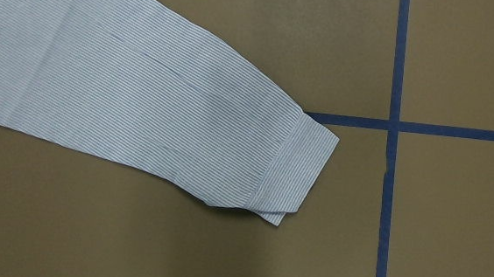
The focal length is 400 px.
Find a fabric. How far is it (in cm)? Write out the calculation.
Position in the image: (108, 76)
Opposite edges: (105, 157), (179, 16)
Apparent size = √((179 - 105)² + (157 - 16)²) = 159 px
Actual size ≈ 15.6 cm
Distance = focal length × actual size / apparent size = 400 × 15.6 / 159 = 39.2 cm
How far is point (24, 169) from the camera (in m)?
0.386
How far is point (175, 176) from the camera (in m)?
0.379
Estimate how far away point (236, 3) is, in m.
0.401
